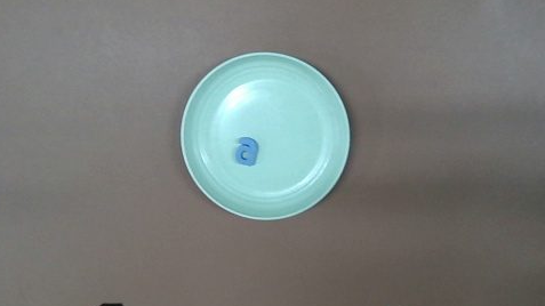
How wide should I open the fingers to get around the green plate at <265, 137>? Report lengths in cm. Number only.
19.9

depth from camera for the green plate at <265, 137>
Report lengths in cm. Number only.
54.6

